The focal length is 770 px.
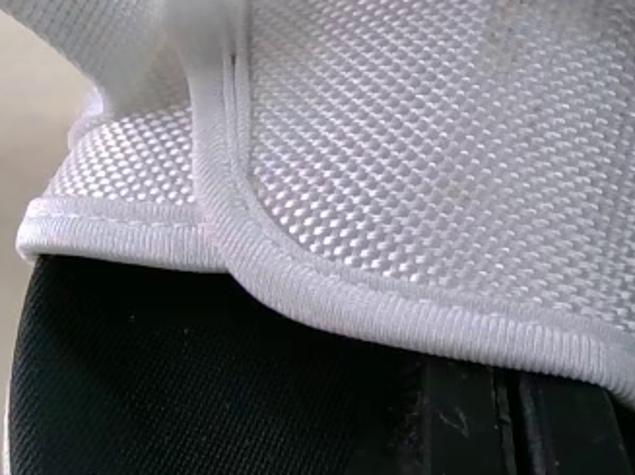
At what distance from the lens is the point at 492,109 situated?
80 mm

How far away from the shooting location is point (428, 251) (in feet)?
0.231

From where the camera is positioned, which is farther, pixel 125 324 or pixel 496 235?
pixel 125 324

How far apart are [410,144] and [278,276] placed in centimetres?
1.9

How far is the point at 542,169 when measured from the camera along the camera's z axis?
0.245ft

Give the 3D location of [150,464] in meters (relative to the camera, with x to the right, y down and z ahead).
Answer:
(-0.020, 0.027, 0.094)

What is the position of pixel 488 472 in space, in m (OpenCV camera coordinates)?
(0.013, 0.019, 0.059)

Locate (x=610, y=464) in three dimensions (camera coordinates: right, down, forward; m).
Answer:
(0.023, 0.018, 0.059)

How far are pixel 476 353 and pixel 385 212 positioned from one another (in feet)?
0.053

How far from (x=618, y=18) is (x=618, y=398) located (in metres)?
0.046

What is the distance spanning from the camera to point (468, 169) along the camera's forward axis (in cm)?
7.5

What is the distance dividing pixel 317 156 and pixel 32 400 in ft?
0.166

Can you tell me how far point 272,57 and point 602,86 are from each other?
38 millimetres

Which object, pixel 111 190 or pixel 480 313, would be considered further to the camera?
pixel 111 190

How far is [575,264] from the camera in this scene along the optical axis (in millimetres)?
72

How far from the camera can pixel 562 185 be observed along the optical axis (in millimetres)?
73

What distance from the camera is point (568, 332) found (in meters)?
0.069

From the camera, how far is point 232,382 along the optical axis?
0.100 metres

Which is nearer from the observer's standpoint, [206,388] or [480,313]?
[480,313]

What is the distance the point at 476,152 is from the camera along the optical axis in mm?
77

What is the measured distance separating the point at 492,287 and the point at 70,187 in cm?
8.1
